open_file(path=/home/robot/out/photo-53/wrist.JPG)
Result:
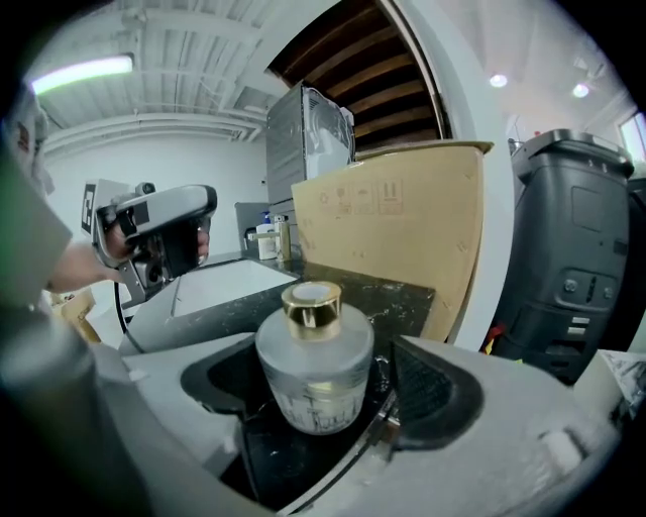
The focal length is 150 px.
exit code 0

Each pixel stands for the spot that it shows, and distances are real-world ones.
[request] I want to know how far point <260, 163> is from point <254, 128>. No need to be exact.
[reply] 61 centimeters
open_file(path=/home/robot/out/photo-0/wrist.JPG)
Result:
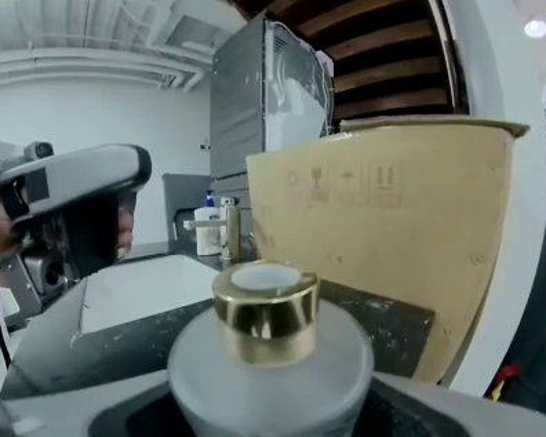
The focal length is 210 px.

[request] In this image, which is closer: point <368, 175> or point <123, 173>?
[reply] Point <123, 173>
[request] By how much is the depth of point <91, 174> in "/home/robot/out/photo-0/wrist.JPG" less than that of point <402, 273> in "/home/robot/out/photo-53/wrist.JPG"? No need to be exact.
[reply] 22 centimeters
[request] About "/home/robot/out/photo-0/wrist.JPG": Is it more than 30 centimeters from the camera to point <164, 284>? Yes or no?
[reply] Yes
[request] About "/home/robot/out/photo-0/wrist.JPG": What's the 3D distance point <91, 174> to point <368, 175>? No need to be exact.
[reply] 32 centimeters
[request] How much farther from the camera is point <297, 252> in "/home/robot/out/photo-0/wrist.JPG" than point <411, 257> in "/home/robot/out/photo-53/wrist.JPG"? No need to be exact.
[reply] 17 centimeters
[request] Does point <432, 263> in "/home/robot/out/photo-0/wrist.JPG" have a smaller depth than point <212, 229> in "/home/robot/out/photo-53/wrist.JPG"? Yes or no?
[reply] Yes
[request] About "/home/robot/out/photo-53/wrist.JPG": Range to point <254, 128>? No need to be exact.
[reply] 183 centimeters
